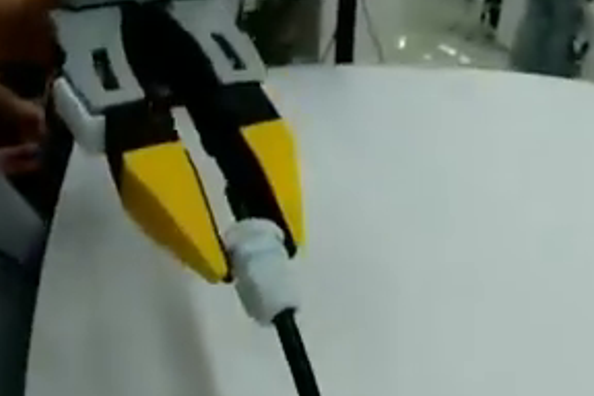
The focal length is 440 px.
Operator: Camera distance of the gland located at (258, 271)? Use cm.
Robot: I'd say 12.8 centimeters.
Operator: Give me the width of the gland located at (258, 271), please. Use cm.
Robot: Something like 1.9 centimeters.
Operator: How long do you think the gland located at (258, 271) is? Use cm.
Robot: Estimated 3.1 centimeters.
